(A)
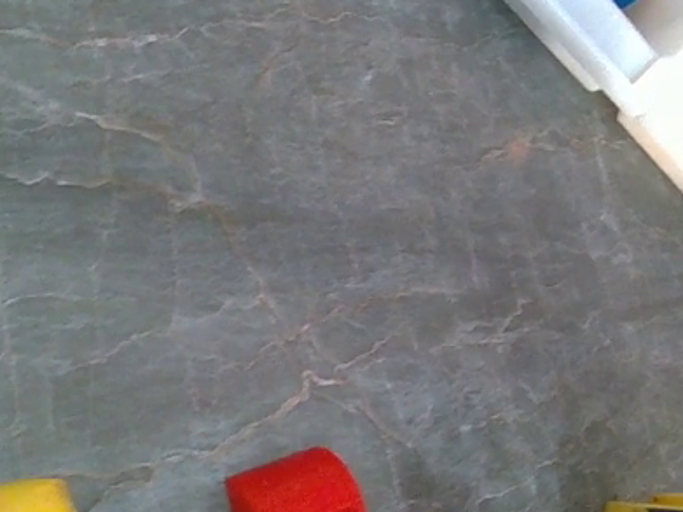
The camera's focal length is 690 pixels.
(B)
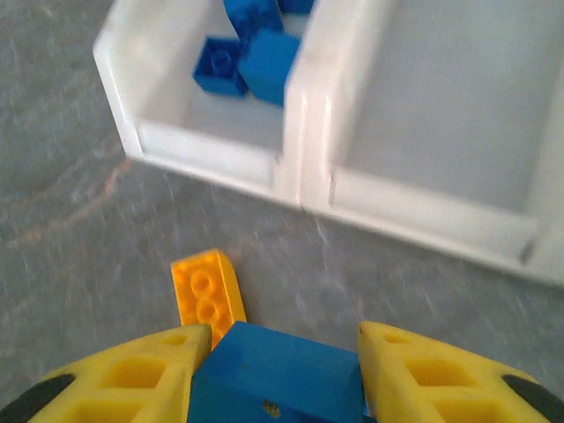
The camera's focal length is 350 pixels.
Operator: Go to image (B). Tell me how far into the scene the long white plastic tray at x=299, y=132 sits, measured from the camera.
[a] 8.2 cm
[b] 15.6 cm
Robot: [b] 15.6 cm
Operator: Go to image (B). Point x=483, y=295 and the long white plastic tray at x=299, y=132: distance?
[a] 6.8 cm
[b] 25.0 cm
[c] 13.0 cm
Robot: [c] 13.0 cm
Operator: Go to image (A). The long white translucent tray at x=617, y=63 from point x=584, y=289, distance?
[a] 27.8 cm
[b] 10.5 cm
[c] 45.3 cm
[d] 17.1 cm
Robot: [b] 10.5 cm
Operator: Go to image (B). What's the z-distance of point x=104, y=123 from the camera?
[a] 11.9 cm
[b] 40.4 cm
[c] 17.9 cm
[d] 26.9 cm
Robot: [d] 26.9 cm
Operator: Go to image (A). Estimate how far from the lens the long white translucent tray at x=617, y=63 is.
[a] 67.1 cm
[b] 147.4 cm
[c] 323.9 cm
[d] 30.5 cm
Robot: [d] 30.5 cm
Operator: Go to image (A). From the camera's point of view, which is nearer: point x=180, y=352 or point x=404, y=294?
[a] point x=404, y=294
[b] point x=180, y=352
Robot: [b] point x=180, y=352
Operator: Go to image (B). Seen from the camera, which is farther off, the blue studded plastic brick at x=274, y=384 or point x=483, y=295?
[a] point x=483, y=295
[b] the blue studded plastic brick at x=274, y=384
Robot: [a] point x=483, y=295
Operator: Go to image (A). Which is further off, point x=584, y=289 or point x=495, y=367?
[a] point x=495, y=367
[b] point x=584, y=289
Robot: [b] point x=584, y=289
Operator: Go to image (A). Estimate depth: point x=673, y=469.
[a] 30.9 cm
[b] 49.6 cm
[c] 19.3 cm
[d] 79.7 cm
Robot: [a] 30.9 cm
